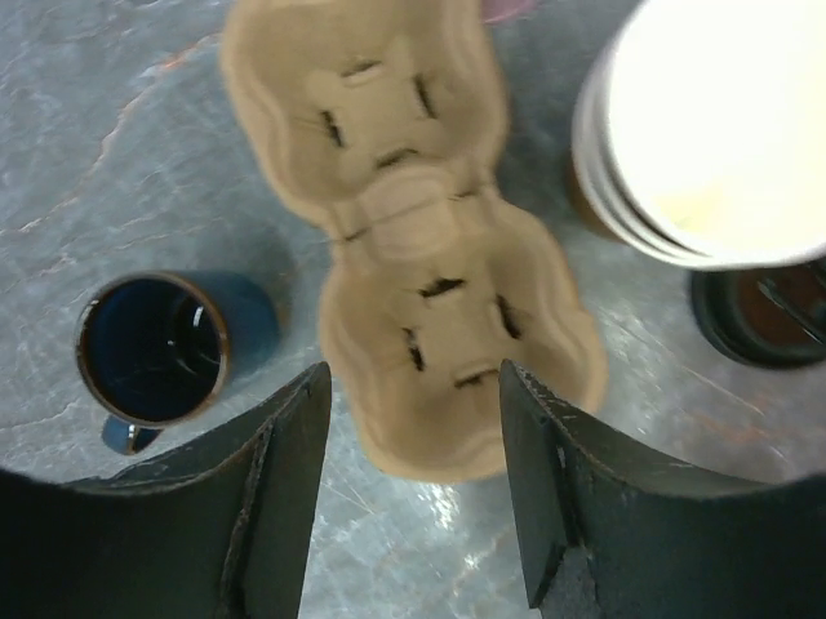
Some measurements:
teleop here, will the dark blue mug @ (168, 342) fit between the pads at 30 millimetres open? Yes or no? no
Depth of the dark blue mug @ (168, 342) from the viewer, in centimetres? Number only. 25.6
